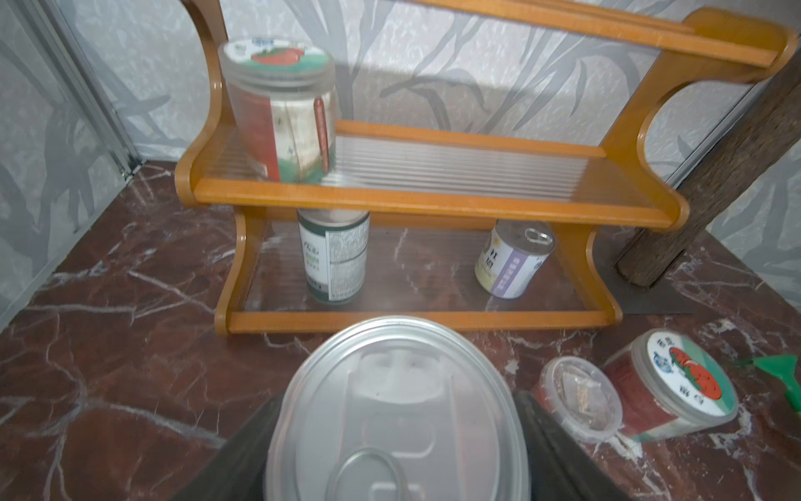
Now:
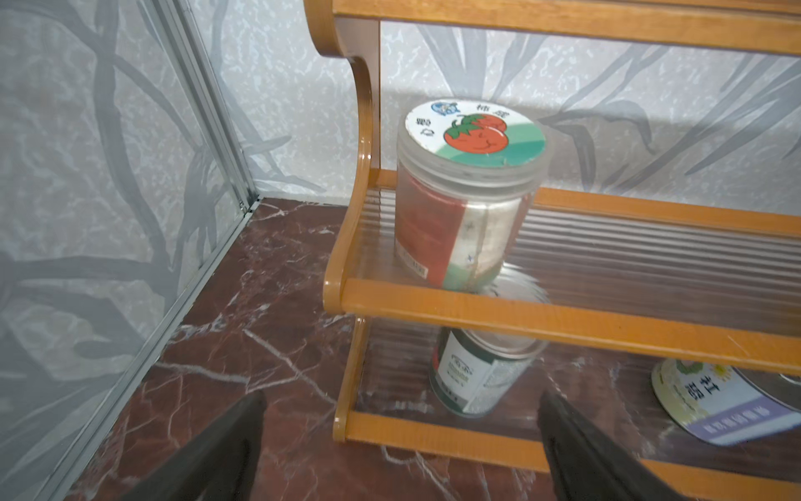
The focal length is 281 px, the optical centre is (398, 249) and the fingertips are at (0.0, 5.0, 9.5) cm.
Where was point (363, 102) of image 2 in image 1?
[206, 42]
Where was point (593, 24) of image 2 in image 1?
out of view
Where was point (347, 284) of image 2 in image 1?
[199, 182]
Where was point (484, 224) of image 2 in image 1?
[288, 119]
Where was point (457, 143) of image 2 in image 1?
[259, 59]
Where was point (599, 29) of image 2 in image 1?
out of view
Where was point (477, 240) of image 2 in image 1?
[289, 133]
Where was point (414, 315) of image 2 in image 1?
[254, 198]
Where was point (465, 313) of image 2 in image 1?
[294, 194]
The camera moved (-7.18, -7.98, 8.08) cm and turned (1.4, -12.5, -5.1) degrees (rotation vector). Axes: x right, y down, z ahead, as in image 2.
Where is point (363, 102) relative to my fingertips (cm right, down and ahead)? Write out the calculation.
Match in image 1: (206, 42)
Lens distortion: small
With the camera's turn undone = (206, 42) rotated by (-1.4, 12.5, 5.1) degrees = (303, 61)
Disparity in x = 303 − 363 = -60 px
Pixels from centre = 303 − 398 = -95 px
Depth = (focal length × move right − pixels from centre × move ahead) / disparity = (281 × (-7.18) − (-95) × 8.08) / (-60) = (-2017.58 − (-767.6)) / (-60) = -1249.98 / (-60) = 20.8 cm
Right of the camera ≈ -2.6 cm
Down from the camera ≈ -10.1 cm
Offset = (right, down, depth) − fingertips = (-2.6, -10.1, 20.8) − (0.0, 5.0, 9.5) = (-2.6, -15.1, 11.3) cm
Is that point where the fingertips would close? no
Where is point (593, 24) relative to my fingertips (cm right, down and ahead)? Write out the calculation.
Match in image 1: out of view, so can't triangulate
Depth by eye ≈ 10.1 cm
Right of the camera ≈ 7.0 cm
Down from the camera ≈ -7.6 cm
Offset = (right, down, depth) − fingertips = (7.0, -7.6, 10.1) − (0.0, 5.0, 9.5) = (7.0, -12.6, 0.6) cm
Is that point where the fingertips would close? no
